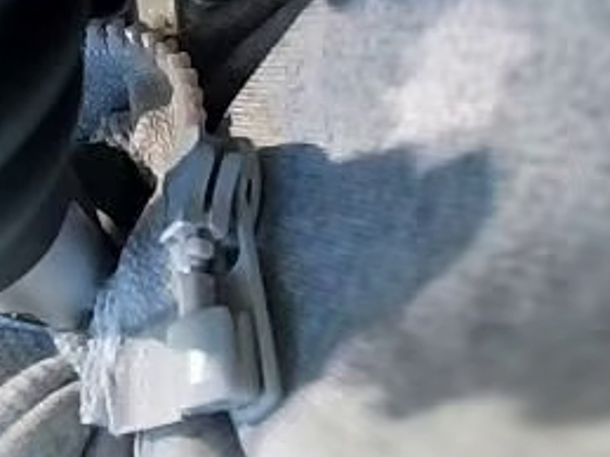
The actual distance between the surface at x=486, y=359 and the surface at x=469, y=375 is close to 0.003 metres.
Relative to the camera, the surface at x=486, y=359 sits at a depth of 0.089 metres.
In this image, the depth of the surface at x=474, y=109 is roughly 0.086 metres.
